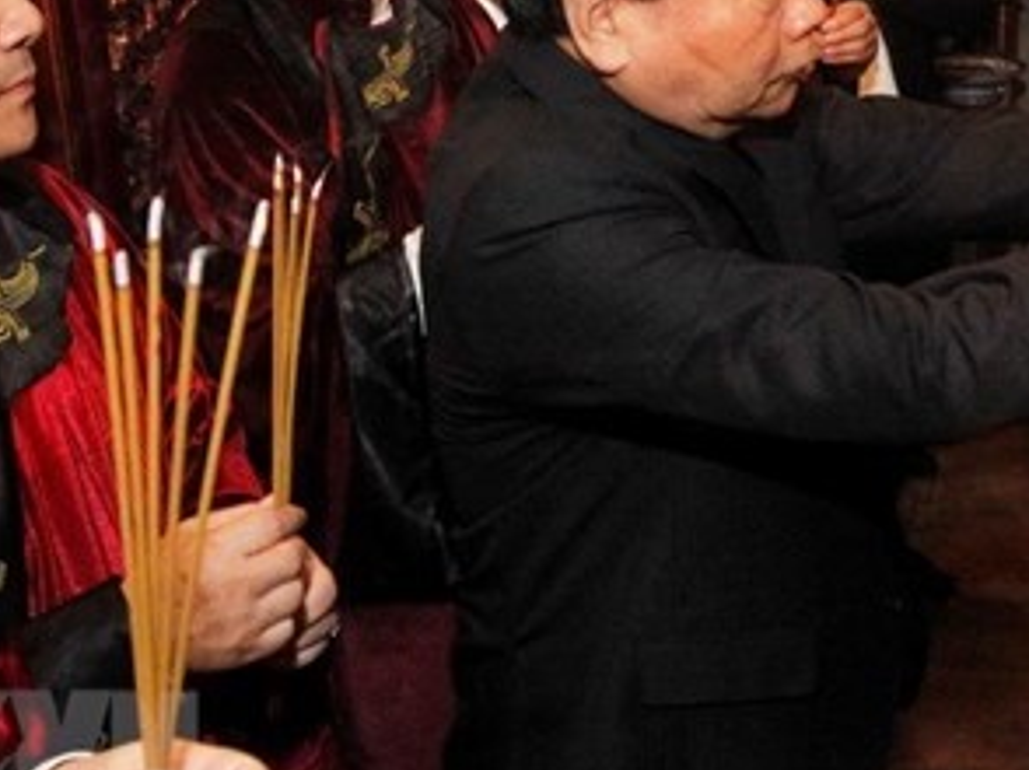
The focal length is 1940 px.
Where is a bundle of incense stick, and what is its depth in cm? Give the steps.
Pixel: (159, 460)
Endpoints: (152, 768), (159, 201)
Apparent size = sqrt((159 - 152)**2 + (768 - 201)**2) = 567 px
Physical size ~ 29.9 cm
Distance = focal length * physical size / apparent size = 1940 * 29.9 / 567 = 102.3 cm
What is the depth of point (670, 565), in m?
1.32
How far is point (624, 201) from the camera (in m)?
1.23
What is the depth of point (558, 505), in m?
1.33
